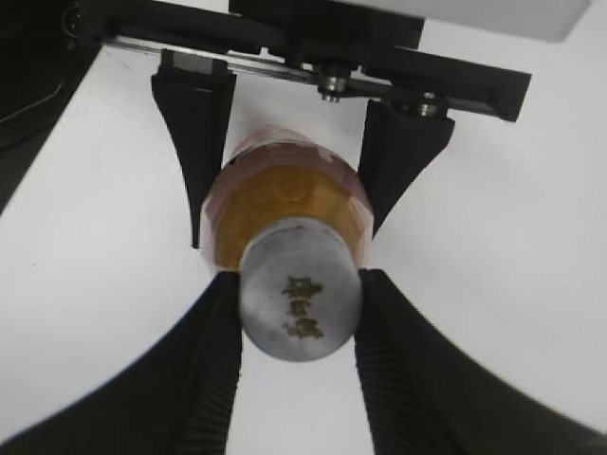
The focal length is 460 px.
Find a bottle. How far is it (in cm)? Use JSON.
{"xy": [287, 220], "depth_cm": 11.1}
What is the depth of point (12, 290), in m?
0.299
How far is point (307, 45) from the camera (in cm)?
12.7
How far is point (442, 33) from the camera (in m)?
0.317
